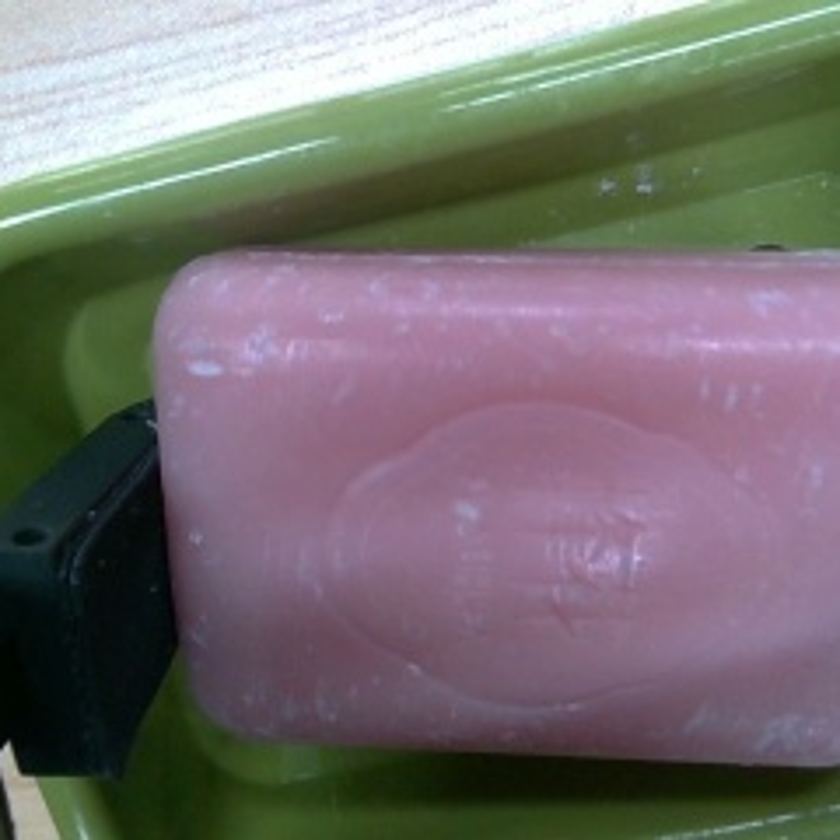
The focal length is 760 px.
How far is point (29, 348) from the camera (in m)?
0.086
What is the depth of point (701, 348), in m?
0.061
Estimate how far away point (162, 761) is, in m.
0.097
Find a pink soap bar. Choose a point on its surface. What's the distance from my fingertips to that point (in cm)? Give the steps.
Where the fingertips would meet: at (512, 434), depth ≈ 11.2 cm
Pink soap bar: at (561, 477), depth ≈ 6.5 cm
Forward = object depth - fingertip depth = 6.5 - 11.2 = -4.7 cm
Right of the fingertips ≈ 0.0 cm
Down from the fingertips ≈ 0.3 cm
Distance = √(forward² + right² + down²) = √((-4.7)² + 0.0² + 0.3²) = 4.7 cm
